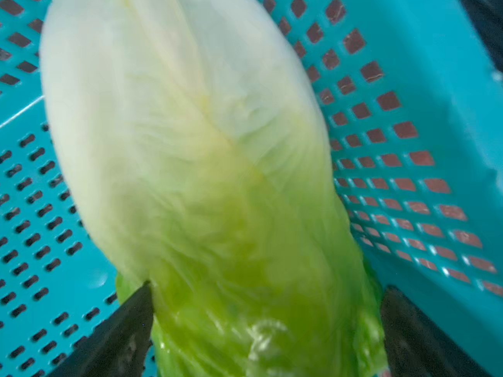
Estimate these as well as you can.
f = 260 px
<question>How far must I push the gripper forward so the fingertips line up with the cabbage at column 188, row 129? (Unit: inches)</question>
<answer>0.4</answer>
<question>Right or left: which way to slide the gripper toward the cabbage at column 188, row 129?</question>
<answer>left</answer>
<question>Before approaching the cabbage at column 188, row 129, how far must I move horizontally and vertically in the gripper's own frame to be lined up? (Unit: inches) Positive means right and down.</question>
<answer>(-0.9, -2.3)</answer>
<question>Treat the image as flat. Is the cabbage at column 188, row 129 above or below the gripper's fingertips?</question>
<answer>above</answer>
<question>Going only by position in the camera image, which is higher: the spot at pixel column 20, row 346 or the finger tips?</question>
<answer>the finger tips</answer>
